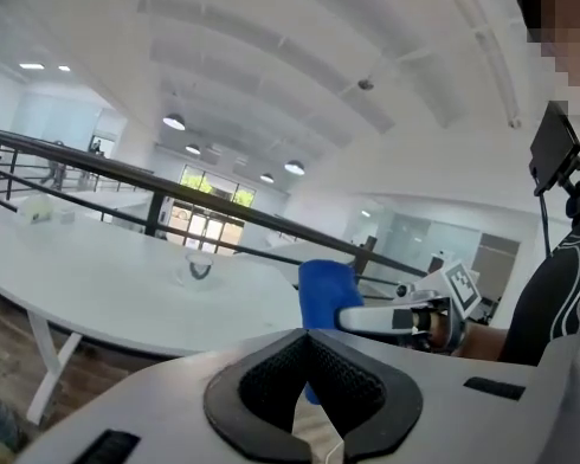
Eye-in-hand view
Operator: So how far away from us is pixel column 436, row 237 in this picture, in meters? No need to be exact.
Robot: Close to 3.88m.
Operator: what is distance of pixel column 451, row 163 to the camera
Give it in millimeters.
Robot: It's about 2319mm away.
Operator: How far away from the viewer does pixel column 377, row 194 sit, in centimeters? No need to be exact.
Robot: Around 382cm.
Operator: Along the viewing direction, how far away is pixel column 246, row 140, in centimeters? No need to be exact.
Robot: It's roughly 608cm from the lens.
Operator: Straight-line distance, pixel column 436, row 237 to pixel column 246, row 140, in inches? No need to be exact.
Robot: Around 266in, point to point.
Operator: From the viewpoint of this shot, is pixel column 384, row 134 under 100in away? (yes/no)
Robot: no
